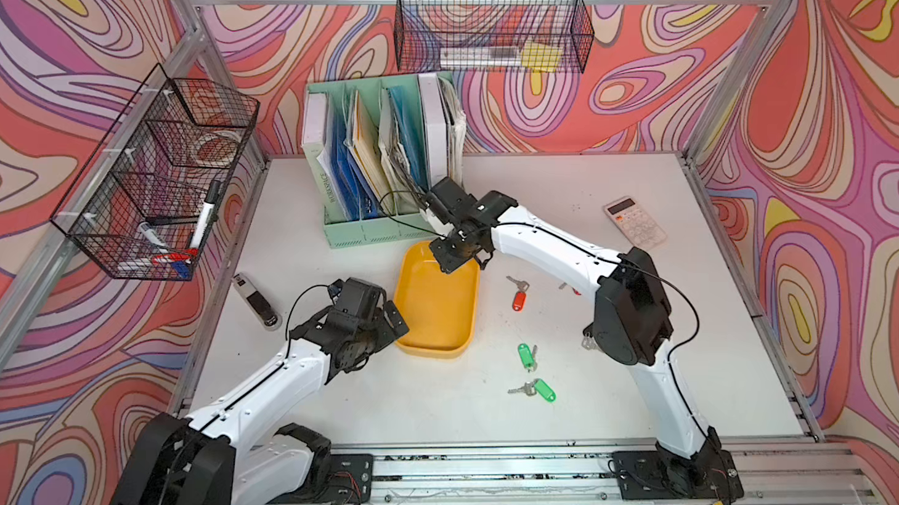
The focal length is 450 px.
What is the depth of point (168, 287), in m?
0.88
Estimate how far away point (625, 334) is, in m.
0.54
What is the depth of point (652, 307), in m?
0.57
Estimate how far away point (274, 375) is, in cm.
53.0
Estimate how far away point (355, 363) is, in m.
0.78
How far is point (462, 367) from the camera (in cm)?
88.2
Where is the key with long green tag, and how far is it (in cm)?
(528, 355), 88.9 cm
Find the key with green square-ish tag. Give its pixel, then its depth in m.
(538, 386), 0.847 m
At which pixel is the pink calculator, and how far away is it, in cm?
(629, 212), 108.8 cm
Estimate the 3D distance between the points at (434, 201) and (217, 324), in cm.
55.7
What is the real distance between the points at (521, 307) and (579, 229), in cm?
26.8
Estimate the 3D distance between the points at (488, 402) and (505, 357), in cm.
9.1
